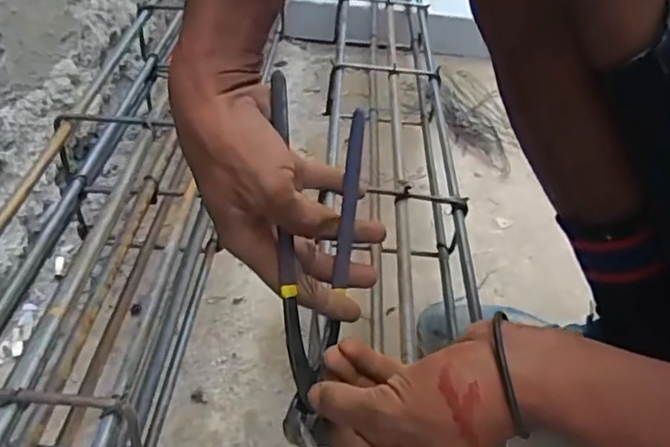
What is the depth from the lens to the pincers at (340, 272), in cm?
36.3
